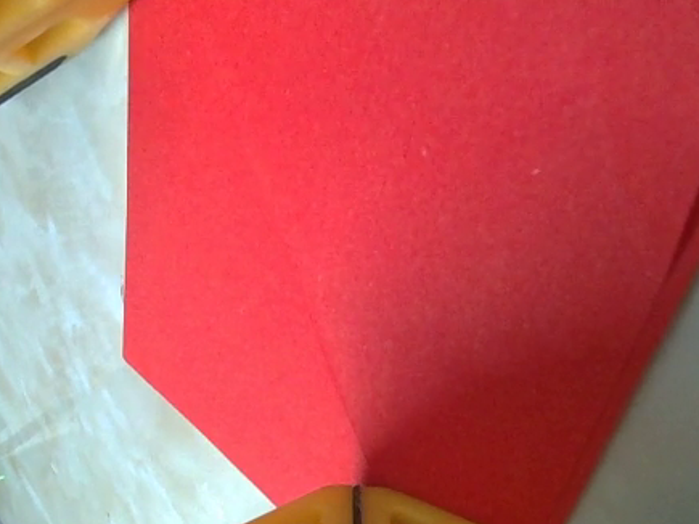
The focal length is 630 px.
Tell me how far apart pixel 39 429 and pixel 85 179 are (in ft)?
0.370

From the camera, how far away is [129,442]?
0.155 m

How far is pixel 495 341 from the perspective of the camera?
71 mm

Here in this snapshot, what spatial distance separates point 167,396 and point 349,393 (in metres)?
0.057

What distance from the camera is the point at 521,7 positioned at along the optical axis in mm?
60

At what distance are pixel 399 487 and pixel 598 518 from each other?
0.097 ft

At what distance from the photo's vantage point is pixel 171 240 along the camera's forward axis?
11.5 centimetres

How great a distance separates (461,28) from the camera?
6.5 centimetres

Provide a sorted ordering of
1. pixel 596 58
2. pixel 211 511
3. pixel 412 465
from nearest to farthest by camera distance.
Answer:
1. pixel 596 58
2. pixel 412 465
3. pixel 211 511

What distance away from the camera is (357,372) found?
0.088 metres

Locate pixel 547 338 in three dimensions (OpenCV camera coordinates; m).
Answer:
(0.021, 0.008, 0.066)

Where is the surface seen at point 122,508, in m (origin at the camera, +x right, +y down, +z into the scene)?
(-0.061, 0.067, 0.169)

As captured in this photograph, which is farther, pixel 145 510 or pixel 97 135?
pixel 145 510

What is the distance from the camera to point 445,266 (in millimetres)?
73

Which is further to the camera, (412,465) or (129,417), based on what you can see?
(129,417)

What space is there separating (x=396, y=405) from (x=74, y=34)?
0.075 metres

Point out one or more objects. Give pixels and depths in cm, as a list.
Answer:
- paper (439, 196): 7.1 cm

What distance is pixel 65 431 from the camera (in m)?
0.189
